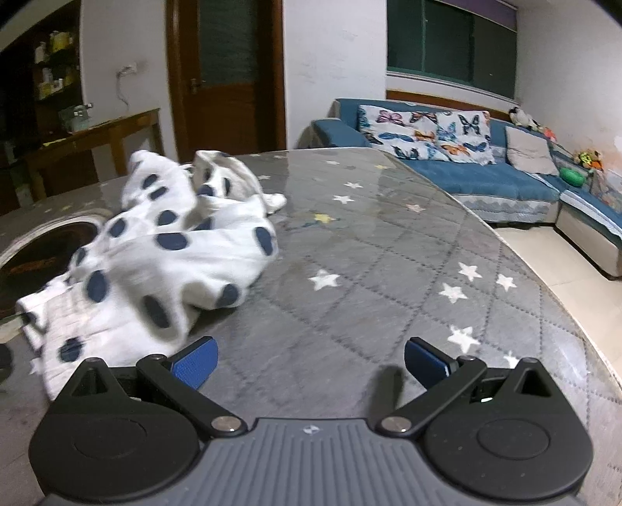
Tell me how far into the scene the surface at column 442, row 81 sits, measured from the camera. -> 63.2in
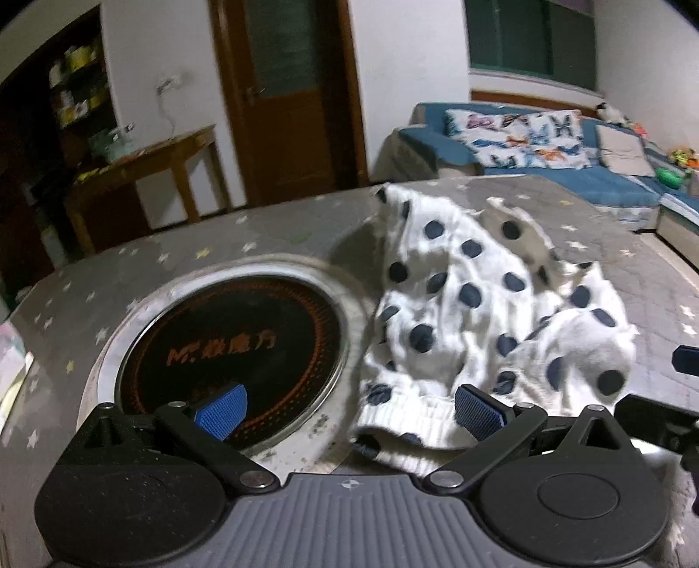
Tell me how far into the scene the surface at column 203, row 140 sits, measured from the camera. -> 61.4in
